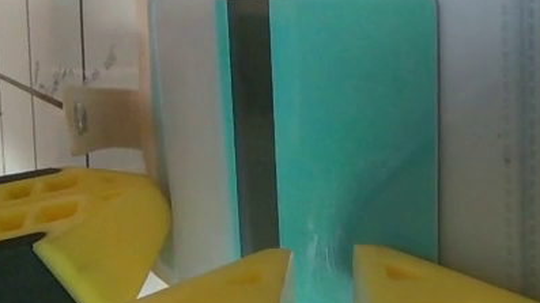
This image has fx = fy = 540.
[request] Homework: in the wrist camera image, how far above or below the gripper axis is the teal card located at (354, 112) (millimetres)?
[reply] up by 25
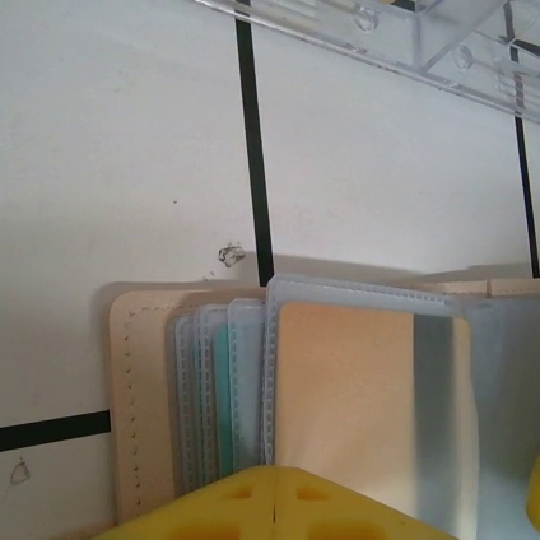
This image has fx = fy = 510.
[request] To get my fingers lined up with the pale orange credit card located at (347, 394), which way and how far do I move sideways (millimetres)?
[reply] right by 15
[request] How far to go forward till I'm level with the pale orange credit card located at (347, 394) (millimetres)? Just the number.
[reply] 19
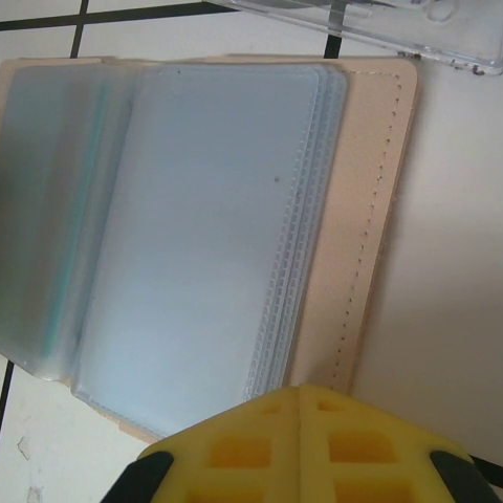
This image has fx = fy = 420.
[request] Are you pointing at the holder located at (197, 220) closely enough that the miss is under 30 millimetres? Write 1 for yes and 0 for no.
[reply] 0
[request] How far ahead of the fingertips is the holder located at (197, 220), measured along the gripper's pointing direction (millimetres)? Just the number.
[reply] 32
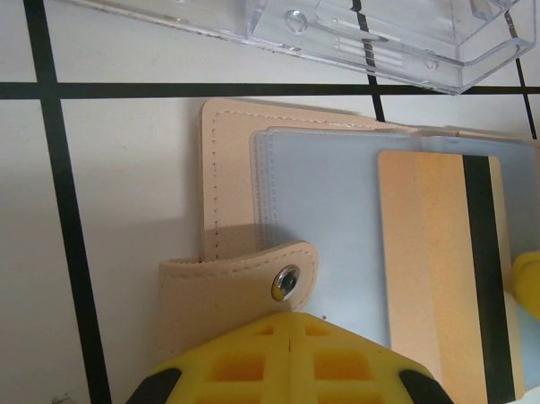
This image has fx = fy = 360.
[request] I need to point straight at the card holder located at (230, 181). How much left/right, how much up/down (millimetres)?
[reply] left by 16, then up by 36
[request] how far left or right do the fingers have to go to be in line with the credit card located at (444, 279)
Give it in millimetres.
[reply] right by 51
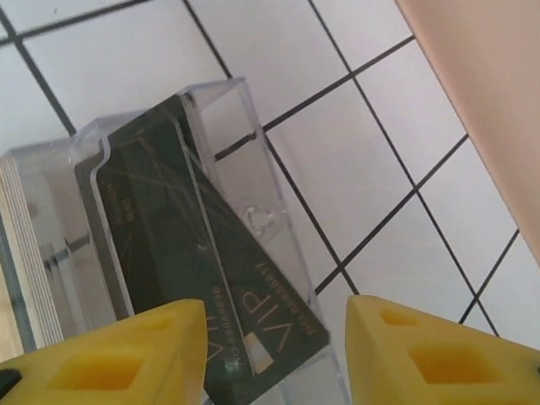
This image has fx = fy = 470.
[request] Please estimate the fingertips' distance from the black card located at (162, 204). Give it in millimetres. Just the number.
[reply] 74
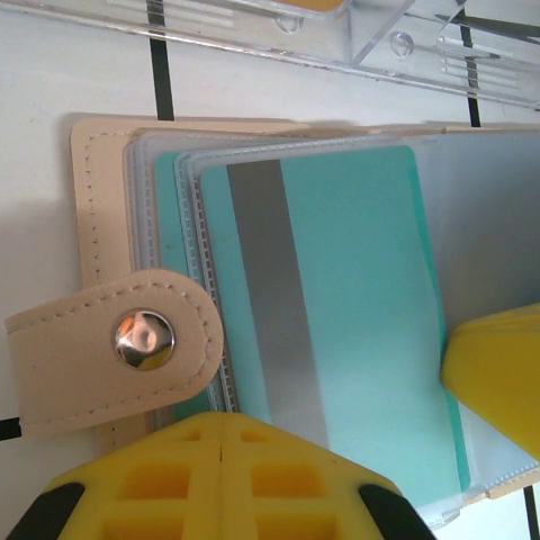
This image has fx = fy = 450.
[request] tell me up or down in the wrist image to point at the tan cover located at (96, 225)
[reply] up
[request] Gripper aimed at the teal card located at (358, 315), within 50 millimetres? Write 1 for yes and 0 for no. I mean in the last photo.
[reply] 1
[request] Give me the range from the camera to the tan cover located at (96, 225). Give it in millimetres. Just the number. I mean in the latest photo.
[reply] 96
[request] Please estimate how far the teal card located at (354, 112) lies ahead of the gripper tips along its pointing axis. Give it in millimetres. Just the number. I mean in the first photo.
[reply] 14
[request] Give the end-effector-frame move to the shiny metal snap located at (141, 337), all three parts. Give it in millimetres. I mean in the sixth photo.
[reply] left by 13, then up by 32, then back by 11
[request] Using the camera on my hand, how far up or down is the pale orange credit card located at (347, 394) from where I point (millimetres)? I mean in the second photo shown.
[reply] up by 9
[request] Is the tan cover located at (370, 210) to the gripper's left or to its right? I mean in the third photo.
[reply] right
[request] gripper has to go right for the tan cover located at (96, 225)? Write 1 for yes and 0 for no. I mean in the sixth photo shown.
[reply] 0
